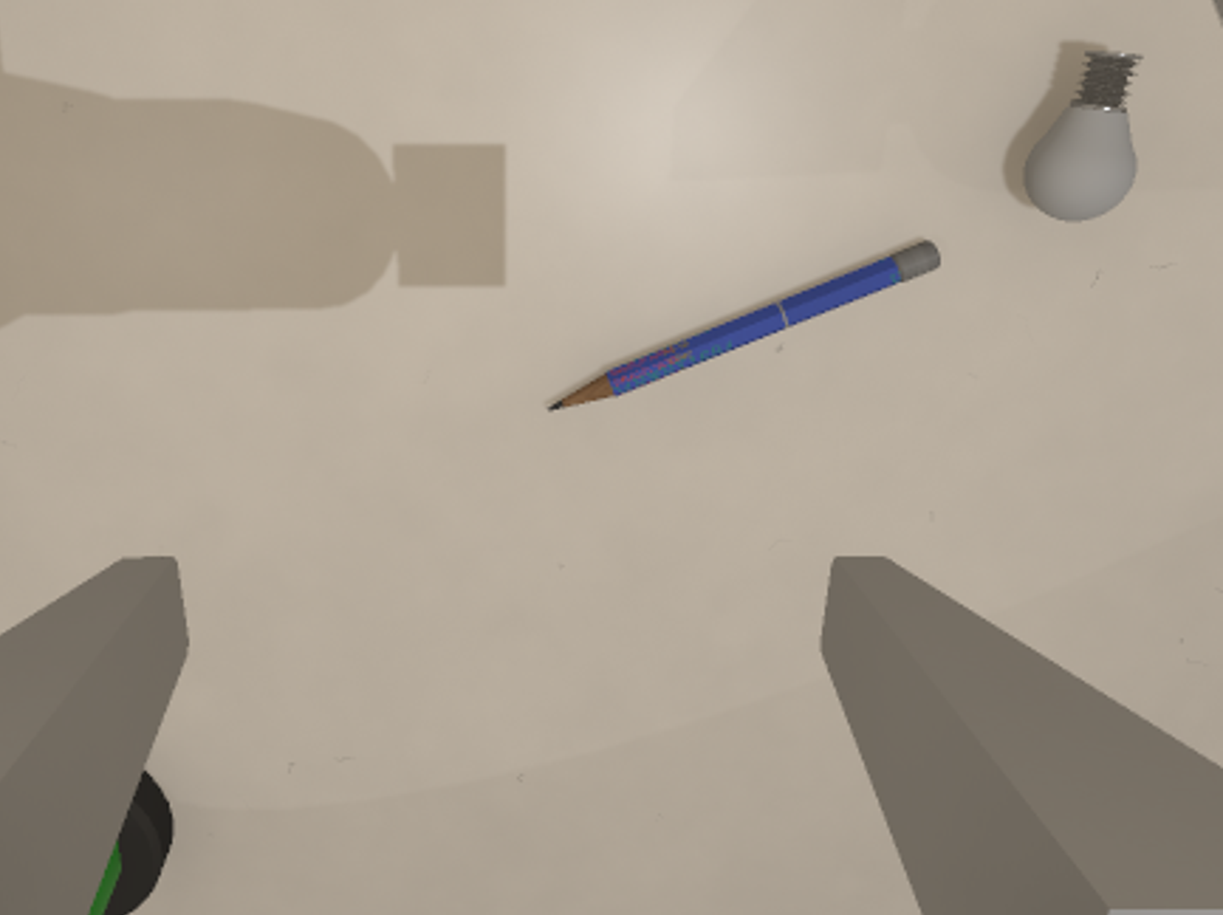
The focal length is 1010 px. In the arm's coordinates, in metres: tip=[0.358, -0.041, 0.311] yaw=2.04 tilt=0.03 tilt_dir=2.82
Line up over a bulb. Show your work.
Bulb: at (1086, 145)
Spot straight below the gripper: (491, 266)
Gap right in the image: about 0.185 m
Gap up in the image: about 0.043 m
Image right, in the arm's axes = (cos(yaw), sin(yaw)) = (cos(2.04), sin(2.04)) = (-0.452, 0.892)
Image up, in the arm's axes = (-sin(yaw), cos(yaw)) = (-0.892, -0.452)
Move = gap right * image right + gap up * image up = 0.185 * (-0.452, 0.892) + 0.043 * (-0.892, -0.452) = (-0.122, 0.146) m
New position = tip + move = (0.358, -0.041) + (-0.122, 0.146) = (0.236, 0.105) m
Distance to move = sqrt((-0.122)^2 + 0.146^2) = 0.190 m
Lined up before the move (within 0.02 m)? 0.190 >= 0.02, so no
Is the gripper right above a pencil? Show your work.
Pencil: at (758, 323)
Spot straight below the gripper: (491, 266)
Gap right in the image: about 0.092 m
Gap up in the image: about -0.019 m
Image right, in the arm's axes = (cos(yaw), sin(yaw)) = (cos(2.04), sin(2.04)) = (-0.452, 0.892)
Image up, in the arm's axes = (-sin(yaw), cos(yaw)) = (-0.892, -0.452)
Move = gap right * image right + gap up * image up = 0.092 * (-0.452, 0.892) + (-0.019) * (-0.892, -0.452) = (-0.025, 0.091) m
New position = tip + move = (0.358, -0.041) + (-0.025, 0.091) = (0.333, 0.050) m
Distance to move = sqrt((-0.025)^2 + 0.091^2) = 0.094 m
Lined up (within 0.02 m)? 0.094 >= 0.02, so no
